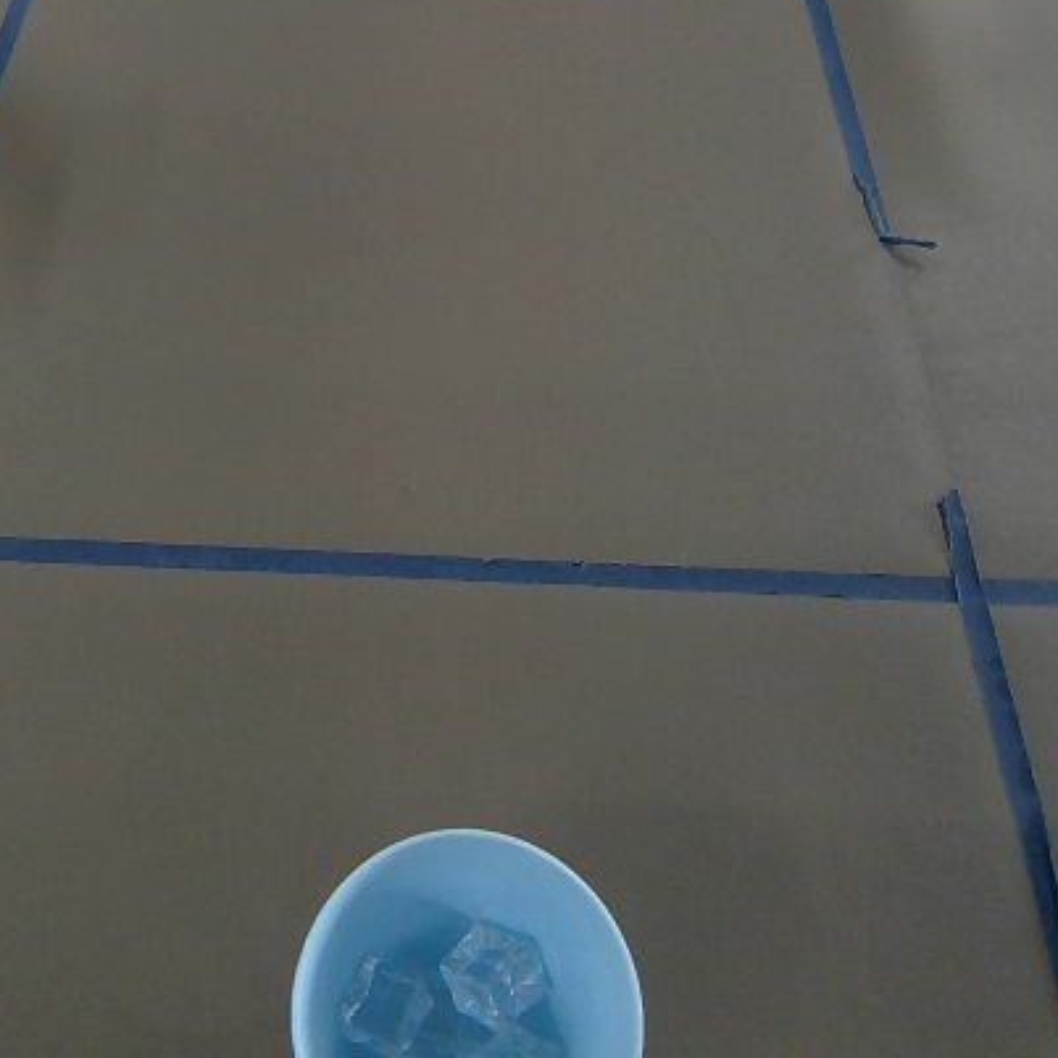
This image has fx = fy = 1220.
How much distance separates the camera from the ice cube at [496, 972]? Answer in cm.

31.7 cm

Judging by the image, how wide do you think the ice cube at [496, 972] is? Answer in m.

0.026 m

